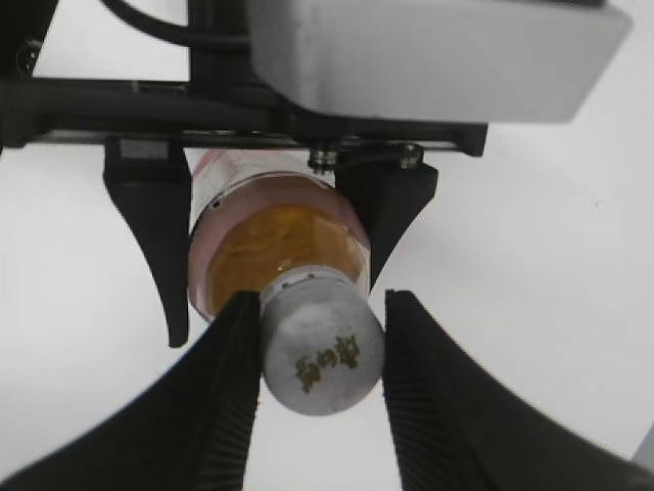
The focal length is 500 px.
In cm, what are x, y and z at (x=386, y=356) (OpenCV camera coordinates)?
(1.3, 2.9, 11.1)

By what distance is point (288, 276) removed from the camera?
0.391 ft

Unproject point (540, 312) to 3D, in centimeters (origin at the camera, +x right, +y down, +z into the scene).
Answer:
(16.2, 6.6, 38.8)

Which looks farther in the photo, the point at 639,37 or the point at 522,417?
the point at 639,37

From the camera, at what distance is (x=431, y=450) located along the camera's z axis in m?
0.076

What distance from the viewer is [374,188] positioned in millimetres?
172

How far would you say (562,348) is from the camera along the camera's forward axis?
0.400 metres

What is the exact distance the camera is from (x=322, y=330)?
106mm

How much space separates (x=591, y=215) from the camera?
38.1cm

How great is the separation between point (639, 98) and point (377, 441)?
317mm

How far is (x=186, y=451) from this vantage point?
6.3 cm

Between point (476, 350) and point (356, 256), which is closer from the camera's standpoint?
point (356, 256)

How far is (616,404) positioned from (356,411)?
23.0 centimetres

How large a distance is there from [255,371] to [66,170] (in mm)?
238

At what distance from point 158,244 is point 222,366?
76 millimetres

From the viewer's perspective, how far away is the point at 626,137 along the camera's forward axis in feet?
1.227

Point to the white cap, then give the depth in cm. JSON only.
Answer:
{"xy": [322, 358], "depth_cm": 10.7}

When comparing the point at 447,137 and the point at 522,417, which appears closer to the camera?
the point at 522,417
